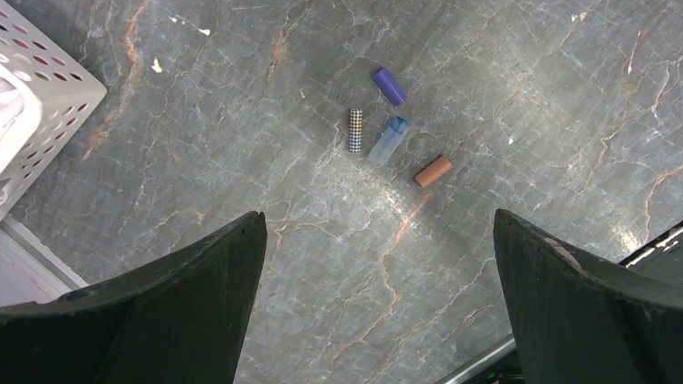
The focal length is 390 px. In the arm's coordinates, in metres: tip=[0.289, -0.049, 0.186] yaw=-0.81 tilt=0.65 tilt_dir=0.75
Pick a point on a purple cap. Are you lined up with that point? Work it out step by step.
Purple cap: pixel (388, 86)
Spot straight below the gripper: (377, 143)
Gap right in the picture ≈ 0.009 m
Gap up in the picture ≈ 0.045 m
Picture right, in the arm's axes = (cos(yaw), sin(yaw)) = (cos(-0.81), sin(-0.81)) = (0.689, -0.724)
Picture up, in the arm's axes = (-sin(yaw), cos(yaw)) = (0.724, 0.689)
Move = gap right × picture right + gap up × picture up = 0.009 × (0.689, -0.724) + 0.045 × (0.724, 0.689) = (0.039, 0.024) m
Goal = tip + move = (0.289, -0.049) + (0.039, 0.024) = (0.328, -0.025) m
Distance to move = √(0.039² + 0.024²) = 0.046 m
Lined up (within 0.02 m)? 0.046 ≥ 0.02, so no
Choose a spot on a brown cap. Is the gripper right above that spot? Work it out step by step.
Brown cap: pixel (434, 170)
Spot straight below the gripper: (377, 143)
Gap right in the picture ≈ 0.046 m
Gap up in the picture ≈ -0.023 m
Picture right, in the arm's axes = (cos(yaw), sin(yaw)) = (cos(-0.81), sin(-0.81)) = (0.689, -0.724)
Picture up, in the arm's axes = (-sin(yaw), cos(yaw)) = (0.724, 0.689)
Move = gap right × picture right + gap up × picture up = 0.046 × (0.689, -0.724) + (-0.023) × (0.724, 0.689) = (0.015, -0.049) m
Goal = tip + move = (0.289, -0.049) + (0.015, -0.049) = (0.304, -0.098) m
Distance to move = √(0.015² + (-0.049)²) = 0.051 m
Lined up (within 0.02 m)? 0.051 ≥ 0.02, so no
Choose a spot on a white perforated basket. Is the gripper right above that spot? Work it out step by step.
White perforated basket: pixel (49, 100)
Spot straight below the gripper: (377, 143)
Gap right in the picture ≈ -0.203 m
Gap up in the picture ≈ 0.040 m
Picture right, in the arm's axes = (cos(yaw), sin(yaw)) = (cos(-0.81), sin(-0.81)) = (0.689, -0.724)
Picture up, in the arm's axes = (-sin(yaw), cos(yaw)) = (0.724, 0.689)
Move = gap right × picture right + gap up × picture up = -0.203 × (0.689, -0.724) + 0.040 × (0.724, 0.689) = (-0.111, 0.175) m
Goal = tip + move = (0.289, -0.049) + (-0.111, 0.175) = (0.178, 0.126) m
Distance to move = √((-0.111)² + 0.175²) = 0.207 m
Lined up (within 0.02 m)? 0.207 ≥ 0.02, so no
